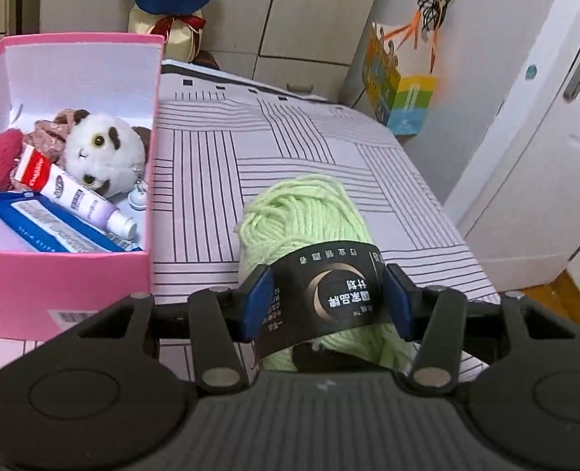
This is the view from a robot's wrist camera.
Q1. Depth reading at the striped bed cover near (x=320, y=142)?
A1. about 18.5 in

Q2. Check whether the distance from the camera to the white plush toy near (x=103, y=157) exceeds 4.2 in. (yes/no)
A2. yes

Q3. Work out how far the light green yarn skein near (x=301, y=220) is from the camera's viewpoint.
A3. about 7.1 in

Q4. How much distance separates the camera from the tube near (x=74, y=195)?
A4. about 9.8 in

